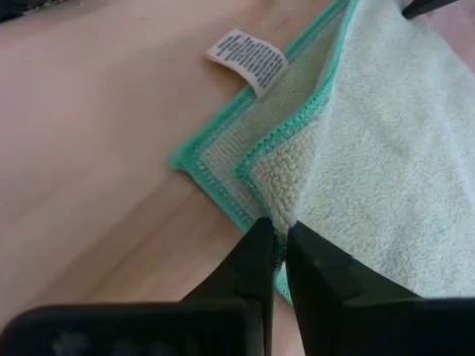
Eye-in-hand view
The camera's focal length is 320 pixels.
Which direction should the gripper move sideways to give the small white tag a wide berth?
right
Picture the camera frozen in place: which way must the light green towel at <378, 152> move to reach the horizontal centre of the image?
left
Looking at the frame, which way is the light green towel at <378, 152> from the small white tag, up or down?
down
